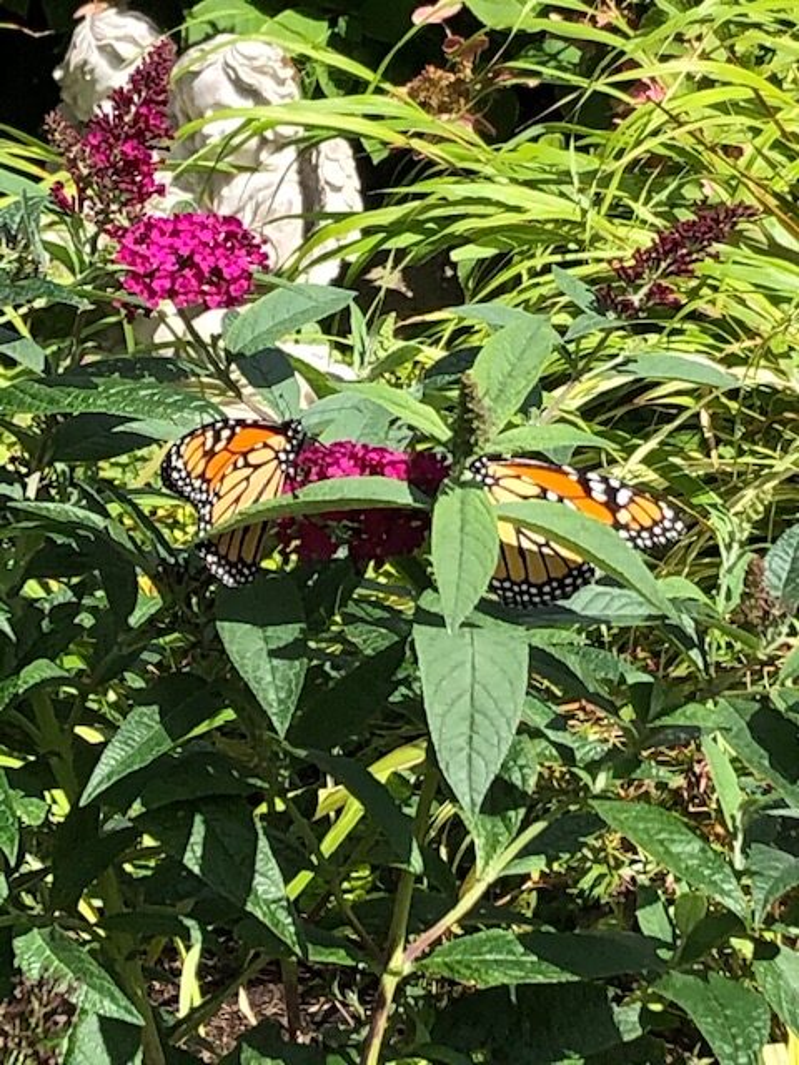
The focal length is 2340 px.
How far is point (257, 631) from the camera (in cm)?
51.7
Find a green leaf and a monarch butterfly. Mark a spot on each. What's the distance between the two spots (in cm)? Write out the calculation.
Green leaf: at (543, 957), depth ≈ 56.5 cm
Monarch butterfly: at (581, 493), depth ≈ 53.7 cm
Gap in the image plane ≈ 11.2 cm
Depth gap = 56.5 - 53.7 = 2.8 cm
Distance = sqrt(gap in the image plane^2 + depth gap^2) = sqrt(11.2^2 + 2.8^2) = 11.5 cm
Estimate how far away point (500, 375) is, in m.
0.526
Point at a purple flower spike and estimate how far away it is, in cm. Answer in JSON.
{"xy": [117, 145], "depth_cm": 57.9}
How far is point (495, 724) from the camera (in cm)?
48.0
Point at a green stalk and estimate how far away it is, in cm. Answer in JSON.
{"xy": [107, 881], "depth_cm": 62.0}
